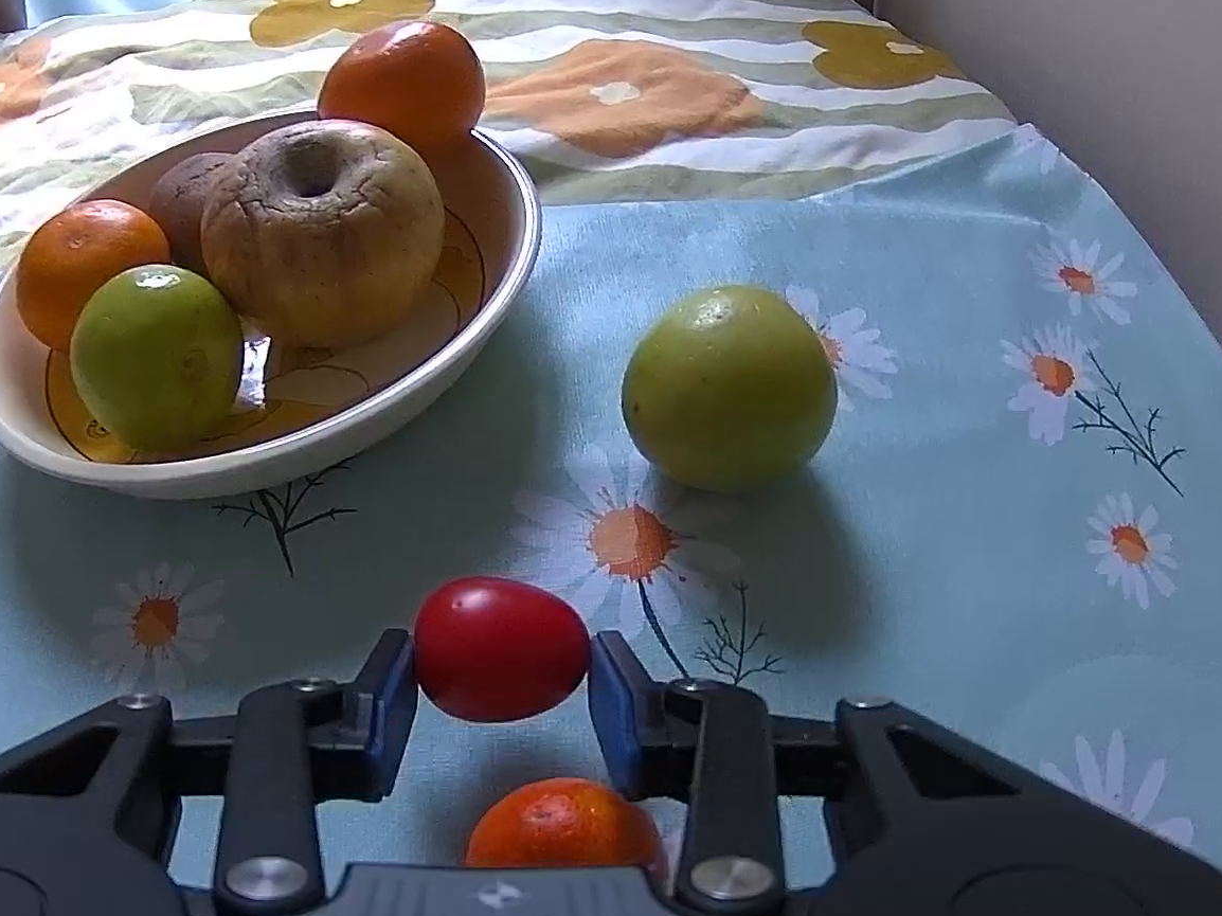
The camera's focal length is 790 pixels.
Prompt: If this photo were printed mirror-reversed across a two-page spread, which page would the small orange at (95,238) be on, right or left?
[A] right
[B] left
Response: [A]

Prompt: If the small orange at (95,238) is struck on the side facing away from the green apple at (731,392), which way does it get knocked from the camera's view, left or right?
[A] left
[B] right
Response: [B]

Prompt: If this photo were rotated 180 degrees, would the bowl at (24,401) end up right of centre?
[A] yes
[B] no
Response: [A]

